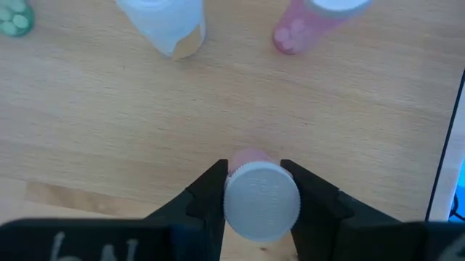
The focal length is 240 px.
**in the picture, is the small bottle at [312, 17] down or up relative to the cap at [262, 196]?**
Up.

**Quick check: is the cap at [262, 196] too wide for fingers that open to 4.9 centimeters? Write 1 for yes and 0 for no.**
0

